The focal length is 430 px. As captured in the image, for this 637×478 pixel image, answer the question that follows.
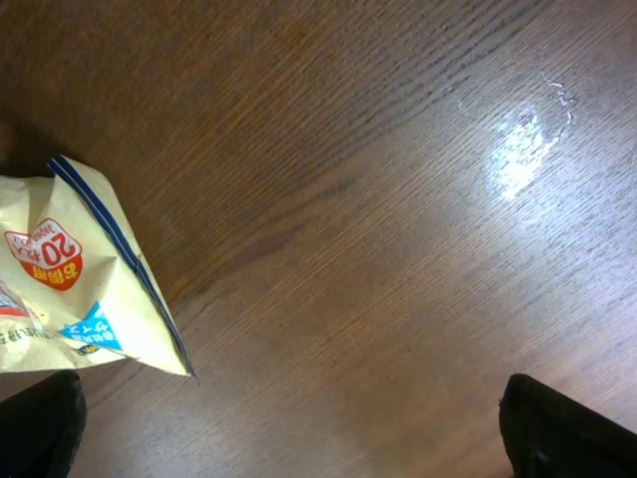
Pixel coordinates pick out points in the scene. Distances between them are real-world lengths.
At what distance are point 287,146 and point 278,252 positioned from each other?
0.062m

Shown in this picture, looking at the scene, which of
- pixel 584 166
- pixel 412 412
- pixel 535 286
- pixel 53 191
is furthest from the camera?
pixel 412 412

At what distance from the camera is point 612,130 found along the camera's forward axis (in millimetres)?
248

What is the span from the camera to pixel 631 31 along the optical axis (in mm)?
224

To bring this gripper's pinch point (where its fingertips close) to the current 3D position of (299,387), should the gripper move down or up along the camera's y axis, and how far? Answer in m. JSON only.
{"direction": "down", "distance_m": 0.068}

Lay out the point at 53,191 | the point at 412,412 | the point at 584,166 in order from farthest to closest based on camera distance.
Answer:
1. the point at 412,412
2. the point at 584,166
3. the point at 53,191

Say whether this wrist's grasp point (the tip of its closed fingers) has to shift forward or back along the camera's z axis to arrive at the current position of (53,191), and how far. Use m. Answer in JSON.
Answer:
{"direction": "forward", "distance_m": 0.087}

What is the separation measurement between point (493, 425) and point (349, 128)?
0.268 m

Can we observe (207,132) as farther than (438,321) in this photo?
No

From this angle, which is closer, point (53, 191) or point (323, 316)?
point (53, 191)

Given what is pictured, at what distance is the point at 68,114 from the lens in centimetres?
19.8

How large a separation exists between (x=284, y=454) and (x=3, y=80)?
301 mm

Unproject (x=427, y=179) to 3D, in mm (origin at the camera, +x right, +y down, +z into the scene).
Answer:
(60, -33, 243)

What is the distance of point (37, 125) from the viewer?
0.197 m

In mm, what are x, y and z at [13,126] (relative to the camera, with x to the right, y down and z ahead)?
(-146, -54, 196)

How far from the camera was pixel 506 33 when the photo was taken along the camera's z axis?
215 millimetres

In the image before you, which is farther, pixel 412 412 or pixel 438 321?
pixel 412 412

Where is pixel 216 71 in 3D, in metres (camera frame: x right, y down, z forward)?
(-0.048, -0.080, 0.200)

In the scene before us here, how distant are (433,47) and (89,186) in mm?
175

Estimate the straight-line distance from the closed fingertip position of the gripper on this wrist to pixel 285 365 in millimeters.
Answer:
200

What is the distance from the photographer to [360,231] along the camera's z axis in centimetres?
25.1

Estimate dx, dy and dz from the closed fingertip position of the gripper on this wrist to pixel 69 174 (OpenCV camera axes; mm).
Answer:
(-102, -63, 86)

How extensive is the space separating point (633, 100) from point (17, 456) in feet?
0.989

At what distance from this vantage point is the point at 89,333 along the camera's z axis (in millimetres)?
191

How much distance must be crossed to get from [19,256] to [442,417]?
0.991ft

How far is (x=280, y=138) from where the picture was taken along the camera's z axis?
0.722ft

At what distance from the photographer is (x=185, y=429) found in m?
0.301
